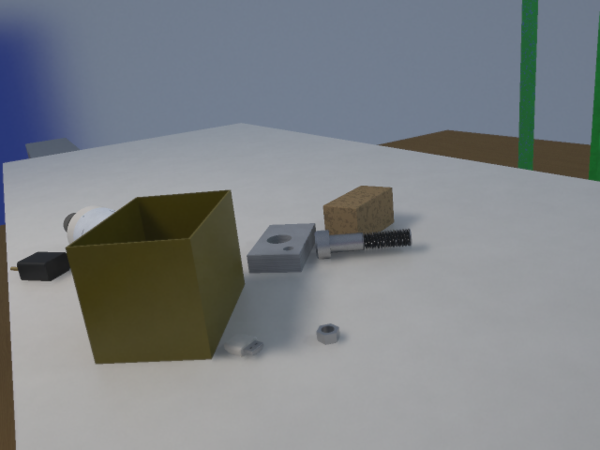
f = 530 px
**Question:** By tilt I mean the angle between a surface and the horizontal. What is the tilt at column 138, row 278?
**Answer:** Around 90°

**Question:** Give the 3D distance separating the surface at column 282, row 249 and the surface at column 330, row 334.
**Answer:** Around 0.166 m

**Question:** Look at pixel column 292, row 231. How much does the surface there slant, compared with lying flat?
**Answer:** Around 1°

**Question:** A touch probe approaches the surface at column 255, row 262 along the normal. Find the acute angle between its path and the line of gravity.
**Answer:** Around 90°

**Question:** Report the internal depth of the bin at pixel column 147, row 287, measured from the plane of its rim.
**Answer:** Around 0.097 m

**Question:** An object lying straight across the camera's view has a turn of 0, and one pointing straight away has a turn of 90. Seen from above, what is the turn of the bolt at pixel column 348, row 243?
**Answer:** Around 2°

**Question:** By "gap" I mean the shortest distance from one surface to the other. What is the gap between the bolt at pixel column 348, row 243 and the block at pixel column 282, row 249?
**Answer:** Around 0.008 m

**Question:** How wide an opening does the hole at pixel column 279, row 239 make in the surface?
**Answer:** Around 0.028 m

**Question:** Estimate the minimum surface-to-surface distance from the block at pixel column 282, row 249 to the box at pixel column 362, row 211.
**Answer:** Around 0.014 m

